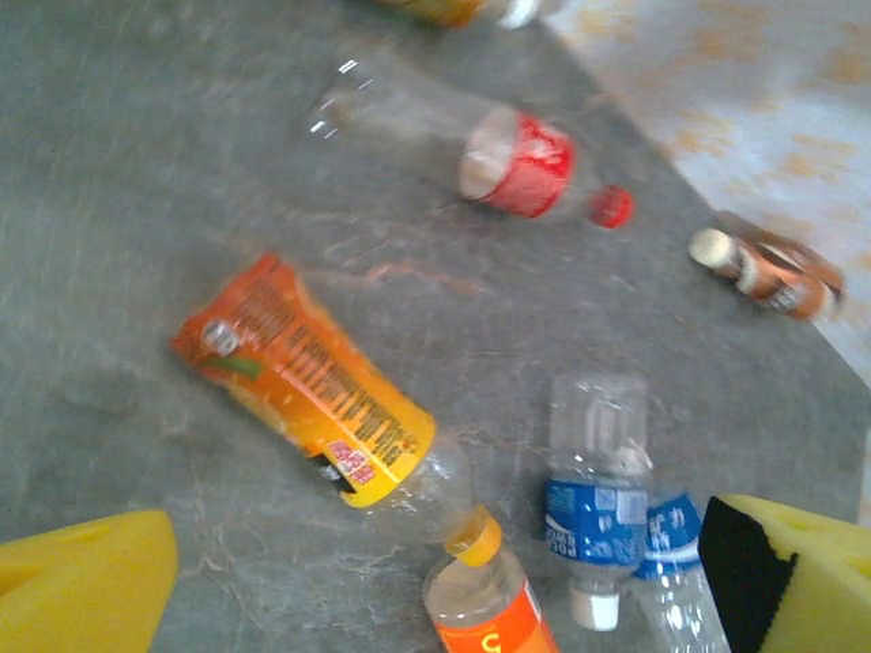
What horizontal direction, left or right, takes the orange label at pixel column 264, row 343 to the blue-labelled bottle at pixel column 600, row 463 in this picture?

right

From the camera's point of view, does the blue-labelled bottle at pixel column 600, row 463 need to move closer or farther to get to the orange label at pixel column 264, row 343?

closer

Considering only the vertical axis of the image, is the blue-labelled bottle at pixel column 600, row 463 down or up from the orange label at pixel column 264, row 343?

down

